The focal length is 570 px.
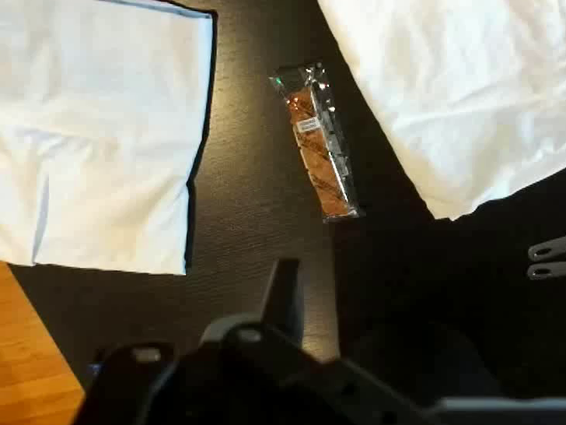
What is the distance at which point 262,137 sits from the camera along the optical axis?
1.863 ft

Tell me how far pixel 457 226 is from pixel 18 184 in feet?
1.48

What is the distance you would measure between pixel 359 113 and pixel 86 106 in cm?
26.4

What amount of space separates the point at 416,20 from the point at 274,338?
434 mm

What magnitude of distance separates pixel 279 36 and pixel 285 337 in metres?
0.45

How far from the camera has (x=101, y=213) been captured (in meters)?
0.62

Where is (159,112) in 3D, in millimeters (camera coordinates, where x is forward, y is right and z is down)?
(571, -117, -97)

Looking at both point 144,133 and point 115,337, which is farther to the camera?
point 115,337

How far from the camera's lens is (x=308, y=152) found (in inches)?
21.82

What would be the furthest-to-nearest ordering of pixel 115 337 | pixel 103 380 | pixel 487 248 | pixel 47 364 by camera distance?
1. pixel 47 364
2. pixel 115 337
3. pixel 487 248
4. pixel 103 380

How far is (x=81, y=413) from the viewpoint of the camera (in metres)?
0.10

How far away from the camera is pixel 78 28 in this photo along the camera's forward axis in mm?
553

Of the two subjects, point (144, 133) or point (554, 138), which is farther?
point (144, 133)

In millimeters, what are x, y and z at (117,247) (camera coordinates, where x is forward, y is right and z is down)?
(626, -172, 37)

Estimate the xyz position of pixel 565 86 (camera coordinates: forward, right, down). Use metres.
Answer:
(0.481, 0.251, -0.112)

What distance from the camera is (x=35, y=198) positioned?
2.029ft

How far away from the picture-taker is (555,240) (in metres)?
0.56

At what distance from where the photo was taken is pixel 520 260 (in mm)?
576

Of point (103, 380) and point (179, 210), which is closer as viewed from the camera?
point (103, 380)

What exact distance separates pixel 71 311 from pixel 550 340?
545 mm

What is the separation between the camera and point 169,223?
607 millimetres

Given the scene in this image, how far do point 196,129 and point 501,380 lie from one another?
1.447 feet

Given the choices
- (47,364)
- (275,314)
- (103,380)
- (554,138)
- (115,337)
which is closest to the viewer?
(103,380)
